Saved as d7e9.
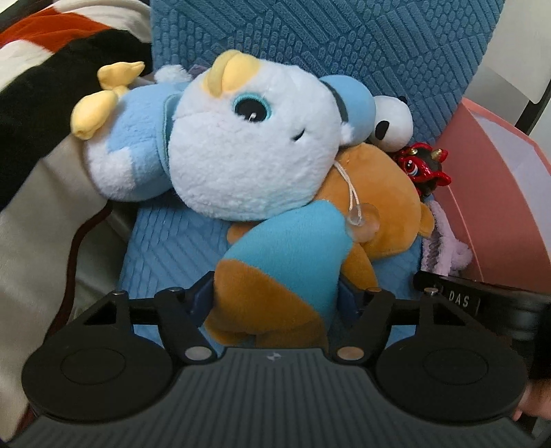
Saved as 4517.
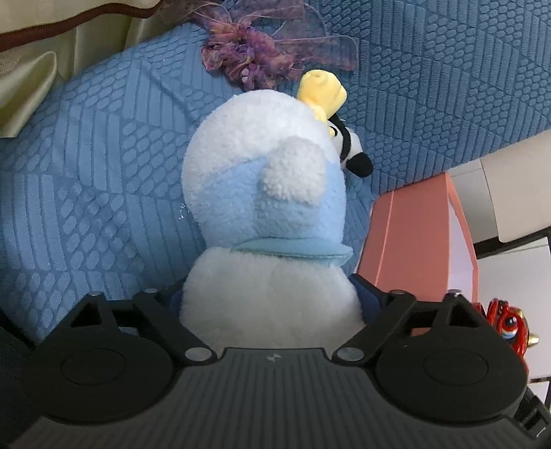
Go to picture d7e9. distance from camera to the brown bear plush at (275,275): 120 mm.
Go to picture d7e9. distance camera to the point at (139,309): 83 mm.
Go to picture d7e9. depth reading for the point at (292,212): 145 mm.
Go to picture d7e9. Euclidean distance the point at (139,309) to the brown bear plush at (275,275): 63 mm.
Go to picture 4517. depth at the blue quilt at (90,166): 126 mm.
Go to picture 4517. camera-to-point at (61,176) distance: 113 mm.
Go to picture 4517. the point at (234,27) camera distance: 223 mm.
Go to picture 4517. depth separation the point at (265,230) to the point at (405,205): 218 mm.
